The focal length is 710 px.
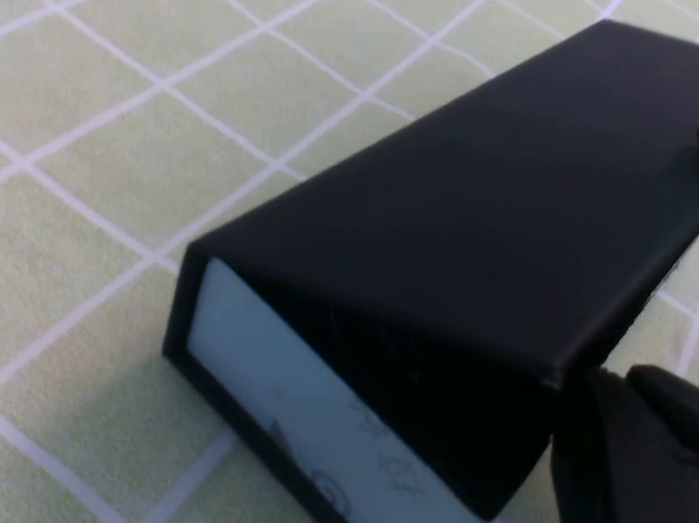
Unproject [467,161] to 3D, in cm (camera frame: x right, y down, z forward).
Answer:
(2.4, -2.0, 14.3)

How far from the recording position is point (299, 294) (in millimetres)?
114

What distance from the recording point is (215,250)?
0.391ft

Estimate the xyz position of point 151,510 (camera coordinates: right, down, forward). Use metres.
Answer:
(-0.035, 0.044, 0.126)

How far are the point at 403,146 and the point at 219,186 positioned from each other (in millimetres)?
56

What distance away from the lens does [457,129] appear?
15.4cm

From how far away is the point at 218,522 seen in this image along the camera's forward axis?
12.8 centimetres

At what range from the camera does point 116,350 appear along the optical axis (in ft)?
0.473

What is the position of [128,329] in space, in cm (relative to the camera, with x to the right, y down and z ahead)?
(-4.6, 1.4, 14.8)

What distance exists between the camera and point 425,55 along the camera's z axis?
0.247 meters

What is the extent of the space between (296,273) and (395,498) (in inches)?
1.60

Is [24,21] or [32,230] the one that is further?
[24,21]

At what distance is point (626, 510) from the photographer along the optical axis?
0.068 meters

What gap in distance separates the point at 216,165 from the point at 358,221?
72 millimetres

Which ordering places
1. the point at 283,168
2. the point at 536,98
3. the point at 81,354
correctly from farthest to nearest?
1. the point at 283,168
2. the point at 536,98
3. the point at 81,354

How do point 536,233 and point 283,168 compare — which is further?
point 283,168

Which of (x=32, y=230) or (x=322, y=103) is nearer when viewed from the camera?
(x=32, y=230)

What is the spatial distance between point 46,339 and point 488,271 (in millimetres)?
87

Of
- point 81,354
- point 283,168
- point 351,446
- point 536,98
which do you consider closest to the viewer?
point 351,446

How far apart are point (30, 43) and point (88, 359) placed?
0.325 feet

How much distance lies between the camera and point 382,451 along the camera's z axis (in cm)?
11.5

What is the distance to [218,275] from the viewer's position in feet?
0.395

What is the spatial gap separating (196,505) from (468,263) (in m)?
0.065
